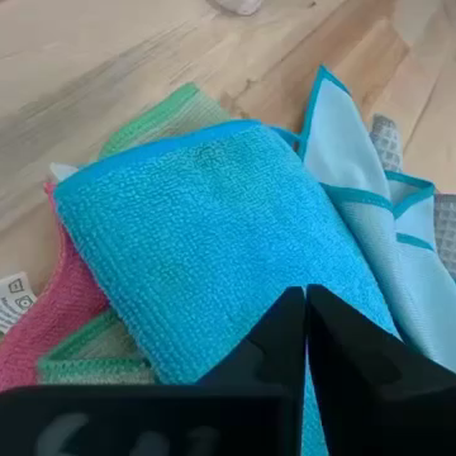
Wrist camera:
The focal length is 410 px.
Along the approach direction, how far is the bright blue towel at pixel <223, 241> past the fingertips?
approximately 39 mm

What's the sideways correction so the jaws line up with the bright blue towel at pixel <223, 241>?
left 25 mm

